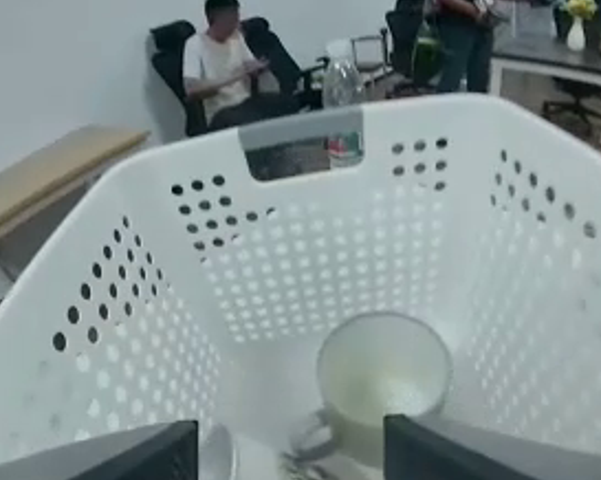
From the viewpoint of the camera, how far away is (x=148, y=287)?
0.20 metres

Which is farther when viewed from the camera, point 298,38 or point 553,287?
point 298,38

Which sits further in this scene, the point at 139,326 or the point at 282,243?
the point at 282,243

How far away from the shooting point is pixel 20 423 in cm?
8.5

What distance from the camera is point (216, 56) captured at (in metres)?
1.89

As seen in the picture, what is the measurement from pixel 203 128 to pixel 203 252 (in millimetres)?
2075

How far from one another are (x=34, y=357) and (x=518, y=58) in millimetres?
1986

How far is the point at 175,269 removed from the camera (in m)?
0.23

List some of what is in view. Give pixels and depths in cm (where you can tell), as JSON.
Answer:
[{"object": "white perforated basket", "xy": [562, 298], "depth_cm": 14.8}, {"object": "cup", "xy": [384, 368]}]

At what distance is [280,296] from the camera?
10.75 inches

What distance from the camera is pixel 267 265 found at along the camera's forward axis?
0.26 metres

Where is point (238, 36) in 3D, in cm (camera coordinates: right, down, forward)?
(-40.7, -139.6, 207.0)

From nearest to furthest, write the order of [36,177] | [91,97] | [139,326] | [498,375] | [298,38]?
[139,326] → [498,375] → [36,177] → [91,97] → [298,38]

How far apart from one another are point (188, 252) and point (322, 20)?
362.5 cm

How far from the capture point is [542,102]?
283.1 centimetres

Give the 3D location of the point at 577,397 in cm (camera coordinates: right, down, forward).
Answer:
(14.3, 7.8, 13.2)

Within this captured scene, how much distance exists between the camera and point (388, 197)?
0.756ft

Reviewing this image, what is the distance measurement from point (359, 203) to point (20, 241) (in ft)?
7.53
